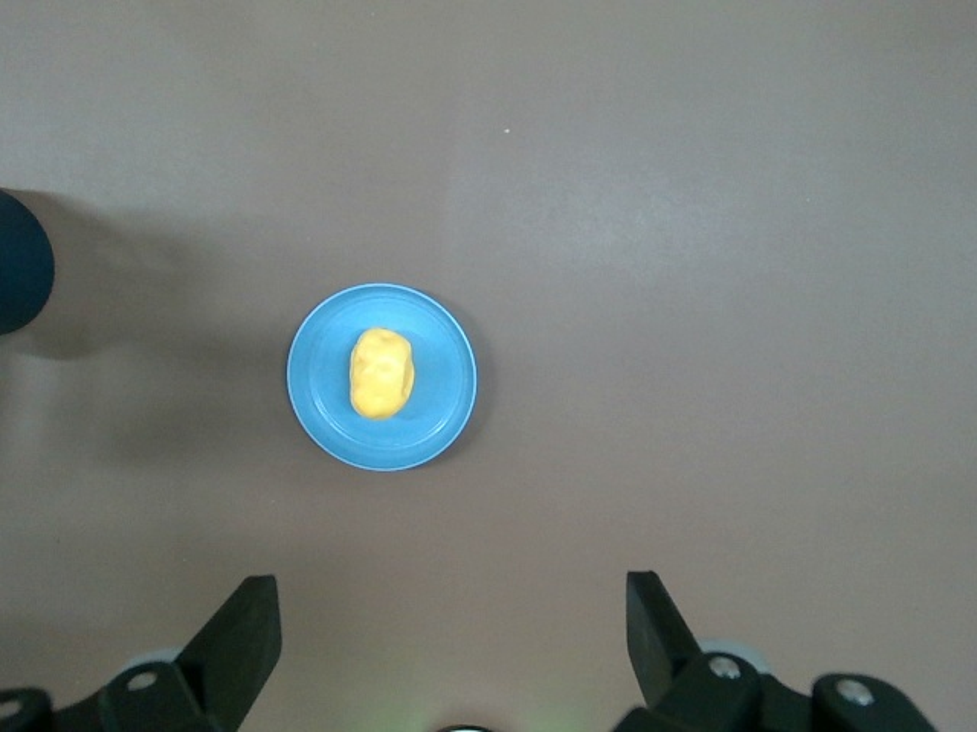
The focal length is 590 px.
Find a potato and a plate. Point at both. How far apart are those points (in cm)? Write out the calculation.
Potato: at (380, 372), depth ≈ 58.9 cm
Plate: at (441, 403), depth ≈ 63.8 cm
Offset in the image plane ≈ 6.6 cm
Depth offset = 63.8 - 58.9 = 4.9 cm
Total distance = √(offset in the image plane² + depth offset²) = √(6.6² + 4.9²) = 8.2 cm
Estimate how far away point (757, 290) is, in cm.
61.7
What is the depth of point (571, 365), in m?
0.636
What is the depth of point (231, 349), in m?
0.644
